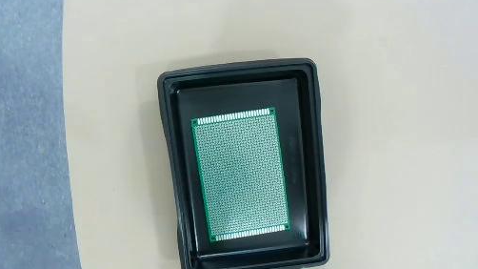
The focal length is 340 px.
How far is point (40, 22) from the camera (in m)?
1.12
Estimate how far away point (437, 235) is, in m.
0.33
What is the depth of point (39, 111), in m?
1.17
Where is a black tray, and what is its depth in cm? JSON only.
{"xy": [281, 84], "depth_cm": 30.8}
